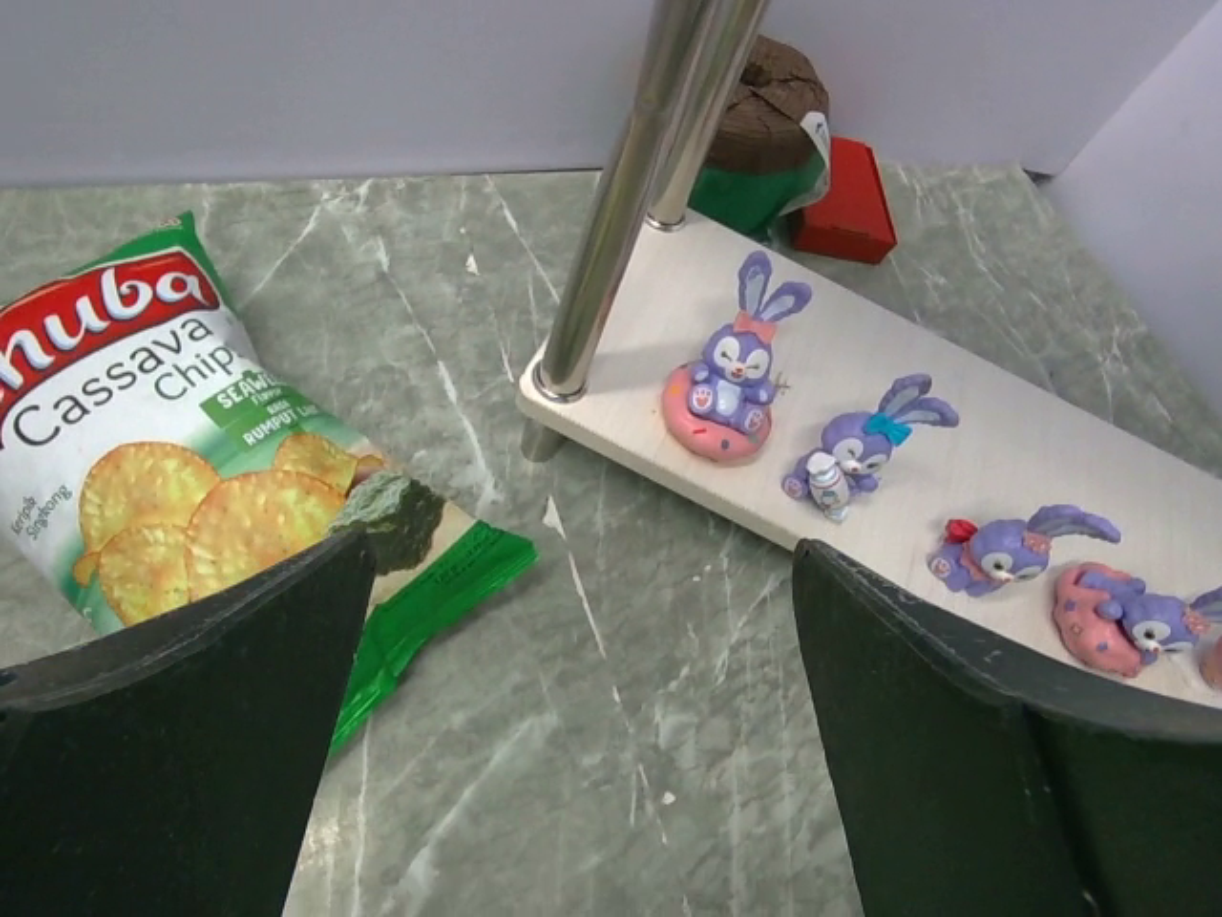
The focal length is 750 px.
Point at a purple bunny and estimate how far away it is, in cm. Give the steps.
Location: (982, 558)
Edges: (1019, 519), (1028, 580)
Apparent size = √((1028 − 1019)² + (580 − 519)²) = 62 px
True size ≈ 3.1 cm
Depth = focal length × true size / apparent size = 750 × 3.1 / 62 = 37.5 cm
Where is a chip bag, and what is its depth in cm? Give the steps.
Location: (167, 469)
Edges: (88, 619), (305, 395)
Apparent size = √((305 − 88)² + (619 − 395)²) = 312 px
True size ≈ 12.7 cm
Depth = focal length × true size / apparent size = 750 × 12.7 / 312 = 30.5 cm
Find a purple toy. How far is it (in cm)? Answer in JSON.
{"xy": [860, 438], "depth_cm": 36.7}
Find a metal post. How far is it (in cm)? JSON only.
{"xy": [718, 67], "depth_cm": 39.6}
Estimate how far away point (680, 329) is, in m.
0.44
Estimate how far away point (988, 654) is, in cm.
8.8
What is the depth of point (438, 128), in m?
0.54
